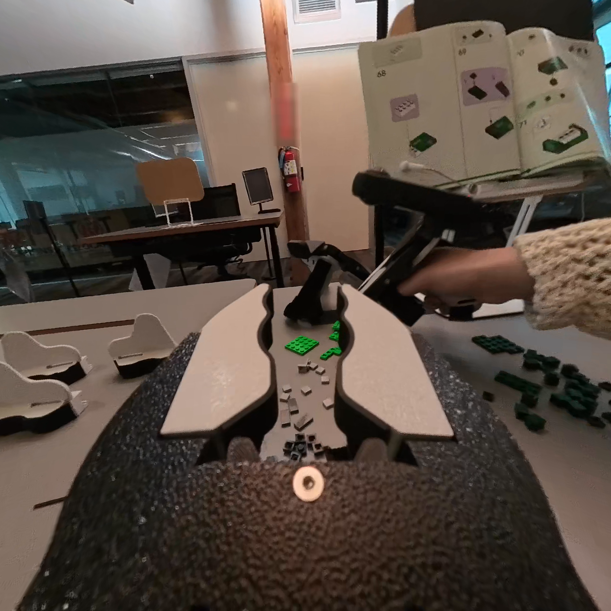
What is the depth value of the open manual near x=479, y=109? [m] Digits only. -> 0.31
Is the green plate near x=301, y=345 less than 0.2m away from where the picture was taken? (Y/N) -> N
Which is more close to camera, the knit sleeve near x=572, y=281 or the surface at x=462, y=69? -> knit sleeve near x=572, y=281
